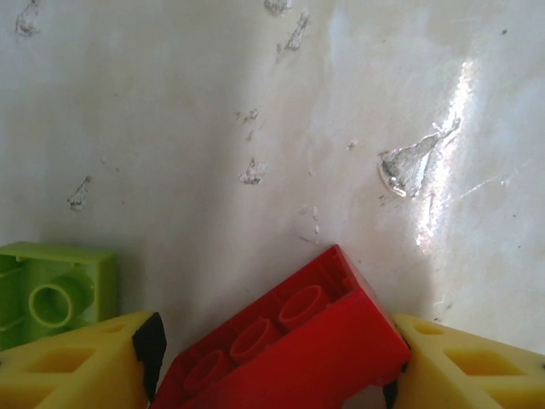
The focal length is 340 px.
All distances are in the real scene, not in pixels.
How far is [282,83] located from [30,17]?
7.5 cm

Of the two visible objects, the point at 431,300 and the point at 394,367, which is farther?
the point at 431,300

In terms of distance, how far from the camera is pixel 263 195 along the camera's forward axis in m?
0.097

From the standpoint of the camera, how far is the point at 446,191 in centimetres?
9.3

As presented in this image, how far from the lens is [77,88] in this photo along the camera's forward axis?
9.7 centimetres

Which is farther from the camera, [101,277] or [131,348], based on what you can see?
[101,277]

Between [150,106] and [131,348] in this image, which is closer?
[131,348]

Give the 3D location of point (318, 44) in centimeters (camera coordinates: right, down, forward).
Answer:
(1.4, -4.4, 9.0)

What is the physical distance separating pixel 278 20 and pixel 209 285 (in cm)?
7.8

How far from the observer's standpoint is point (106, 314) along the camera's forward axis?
0.100 meters

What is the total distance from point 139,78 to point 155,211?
39mm

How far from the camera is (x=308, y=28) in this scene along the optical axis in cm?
8.9

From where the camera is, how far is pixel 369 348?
0.222 feet

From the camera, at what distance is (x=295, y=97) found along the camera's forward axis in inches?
3.64

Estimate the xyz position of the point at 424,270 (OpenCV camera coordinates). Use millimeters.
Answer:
(46, 18, 96)

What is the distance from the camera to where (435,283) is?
0.097 metres

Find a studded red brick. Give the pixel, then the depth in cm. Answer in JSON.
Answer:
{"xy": [290, 349], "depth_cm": 6.7}
